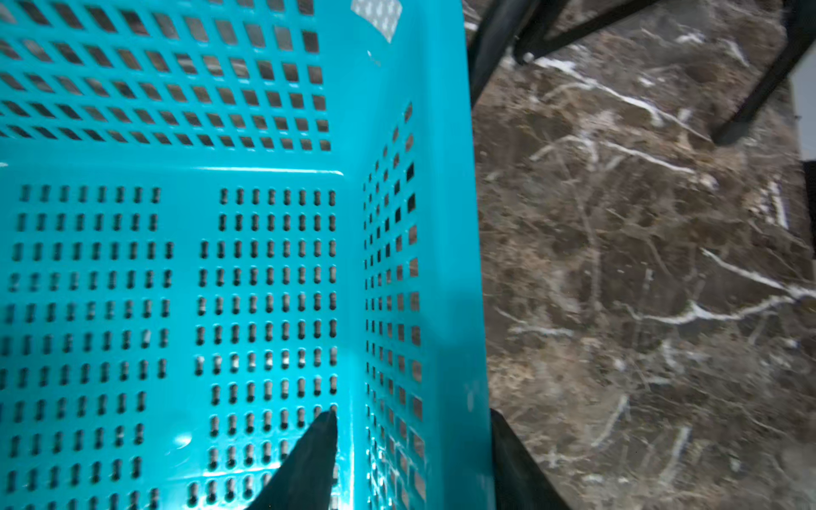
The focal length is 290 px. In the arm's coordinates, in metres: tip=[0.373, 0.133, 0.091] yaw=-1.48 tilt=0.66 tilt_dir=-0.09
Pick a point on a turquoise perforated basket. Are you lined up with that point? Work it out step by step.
Turquoise perforated basket: at (239, 232)
Going straight down, the gripper lands at: (406, 425)
Error right in the image: about -0.089 m
Error up in the image: about 0.079 m
Image right, in the arm's axes = (cos(yaw), sin(yaw)) = (cos(-1.48), sin(-1.48)) = (0.091, -0.996)
Image up, in the arm's axes = (-sin(yaw), cos(yaw)) = (0.996, 0.091)
Move = error right * image right + error up * image up = -0.089 * (0.091, -0.996) + 0.079 * (0.996, 0.091) = (0.071, 0.096) m
New position = tip + move = (0.373, 0.133) + (0.071, 0.096) = (0.444, 0.229) m
Distance to move = sqrt(0.071^2 + 0.096^2) = 0.119 m
Lined up (within 0.02 m)? 0.119 >= 0.02, so no
